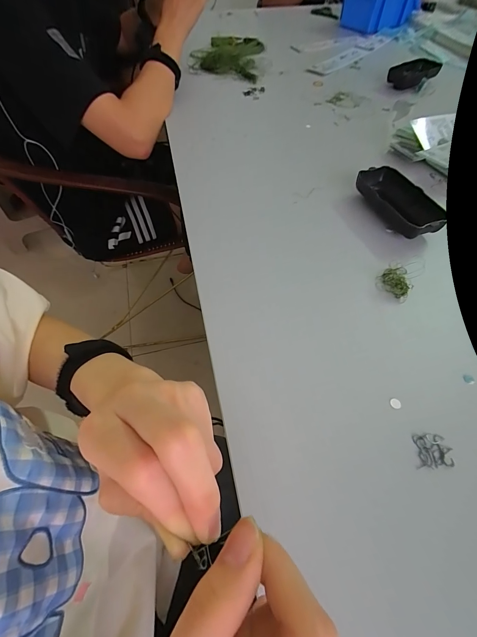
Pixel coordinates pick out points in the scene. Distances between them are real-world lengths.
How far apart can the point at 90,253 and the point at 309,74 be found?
632 millimetres

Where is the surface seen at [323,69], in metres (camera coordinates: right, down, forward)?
(0.175, -0.513, 0.598)

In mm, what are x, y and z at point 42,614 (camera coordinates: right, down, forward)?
(-121, 183, 179)

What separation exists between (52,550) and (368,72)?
2.835ft

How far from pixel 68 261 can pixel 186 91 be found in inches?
45.51

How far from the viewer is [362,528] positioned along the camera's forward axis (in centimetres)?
61.7

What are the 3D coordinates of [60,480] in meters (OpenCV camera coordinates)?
(-0.125, 0.114, 0.205)

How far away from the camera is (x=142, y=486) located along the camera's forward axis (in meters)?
0.098

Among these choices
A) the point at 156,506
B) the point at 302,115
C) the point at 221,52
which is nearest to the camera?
the point at 156,506

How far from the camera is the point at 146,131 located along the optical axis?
1.486ft

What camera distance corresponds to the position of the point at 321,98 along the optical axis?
523 millimetres

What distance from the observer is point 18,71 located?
0.481m

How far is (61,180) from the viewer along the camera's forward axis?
0.516m

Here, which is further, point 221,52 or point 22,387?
point 221,52

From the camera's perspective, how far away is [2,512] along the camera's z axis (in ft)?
0.561

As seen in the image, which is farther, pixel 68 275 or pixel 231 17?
pixel 68 275

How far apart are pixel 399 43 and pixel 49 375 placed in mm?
989

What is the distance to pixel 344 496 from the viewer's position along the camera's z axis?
63.6 centimetres

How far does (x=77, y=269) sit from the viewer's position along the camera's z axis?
4.714 ft

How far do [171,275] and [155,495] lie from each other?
1226mm

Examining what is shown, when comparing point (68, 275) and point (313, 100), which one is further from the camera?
point (68, 275)

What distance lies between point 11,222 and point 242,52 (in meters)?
1.199

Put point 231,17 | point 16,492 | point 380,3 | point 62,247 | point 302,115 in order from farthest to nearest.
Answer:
point 62,247, point 231,17, point 380,3, point 302,115, point 16,492
